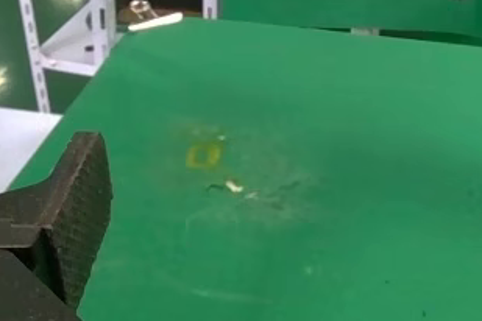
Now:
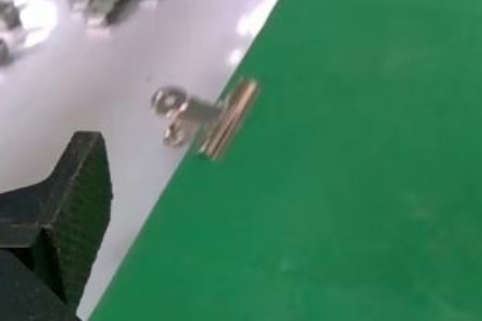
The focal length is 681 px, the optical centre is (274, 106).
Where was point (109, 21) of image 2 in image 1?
out of view
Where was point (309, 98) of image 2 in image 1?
hidden
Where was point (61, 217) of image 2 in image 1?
on the gripper
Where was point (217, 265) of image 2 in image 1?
out of view
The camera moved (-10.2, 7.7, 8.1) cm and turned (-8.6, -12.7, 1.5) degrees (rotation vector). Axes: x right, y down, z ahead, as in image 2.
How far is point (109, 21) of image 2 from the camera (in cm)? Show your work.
In image 1: out of view, so can't triangulate
Depth by eye: about 69.7 cm
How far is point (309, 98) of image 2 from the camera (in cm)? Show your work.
In image 1: hidden, so can't triangulate
Depth by eye: about 45.4 cm
